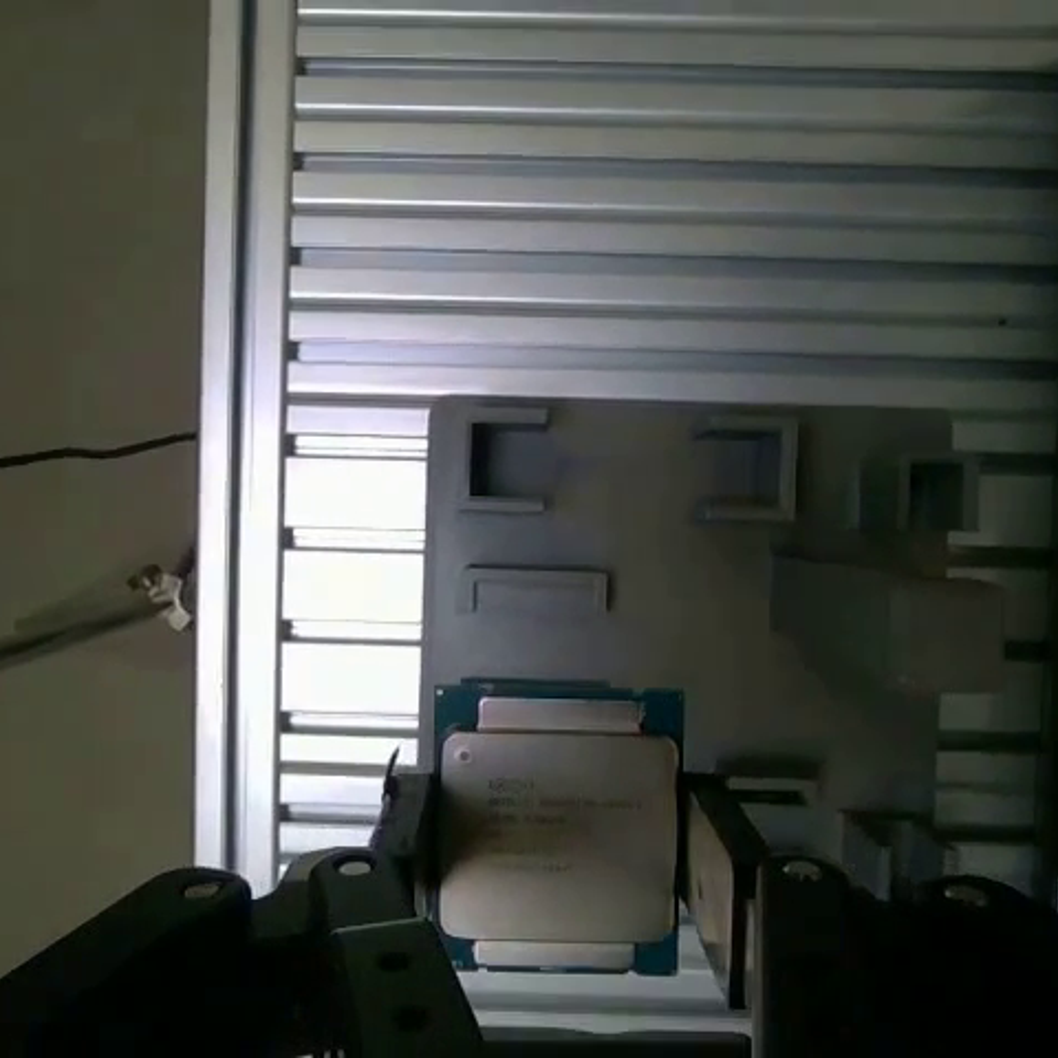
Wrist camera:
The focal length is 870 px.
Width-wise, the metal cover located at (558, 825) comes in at 42 mm.
